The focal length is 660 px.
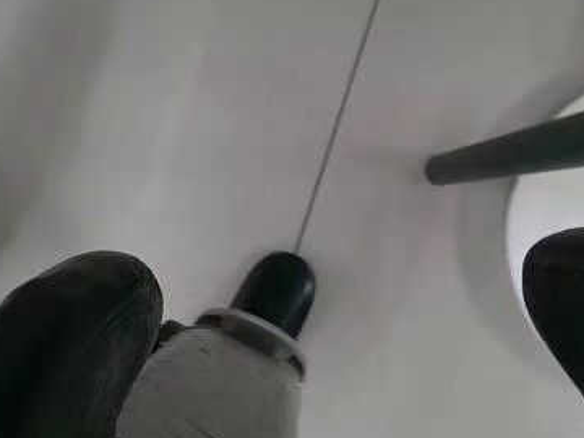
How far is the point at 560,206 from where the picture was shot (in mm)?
620

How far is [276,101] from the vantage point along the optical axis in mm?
638

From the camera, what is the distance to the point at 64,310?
0.075 meters

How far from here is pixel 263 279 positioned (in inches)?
23.95

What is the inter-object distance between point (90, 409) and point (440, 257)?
1.961 feet

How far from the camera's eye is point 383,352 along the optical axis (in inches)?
25.27

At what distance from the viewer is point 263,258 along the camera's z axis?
625 millimetres

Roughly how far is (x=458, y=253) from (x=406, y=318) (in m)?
0.083

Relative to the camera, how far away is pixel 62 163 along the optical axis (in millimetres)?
627

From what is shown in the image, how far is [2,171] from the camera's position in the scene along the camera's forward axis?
24.43 inches

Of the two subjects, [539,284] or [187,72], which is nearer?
[539,284]

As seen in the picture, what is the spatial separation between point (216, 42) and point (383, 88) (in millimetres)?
168

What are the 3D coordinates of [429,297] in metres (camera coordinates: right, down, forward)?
(0.134, 0.076, 0.648)

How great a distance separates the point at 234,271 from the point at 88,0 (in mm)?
295

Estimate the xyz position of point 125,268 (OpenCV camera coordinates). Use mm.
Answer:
(-23, 7, 92)

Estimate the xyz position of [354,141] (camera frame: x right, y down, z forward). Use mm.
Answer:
(61, -76, 641)

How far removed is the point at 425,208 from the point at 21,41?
422mm

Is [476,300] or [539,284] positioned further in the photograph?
[476,300]

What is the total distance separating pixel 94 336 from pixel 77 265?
1.5 cm

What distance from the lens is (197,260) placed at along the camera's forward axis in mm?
631

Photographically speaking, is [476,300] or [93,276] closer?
[93,276]
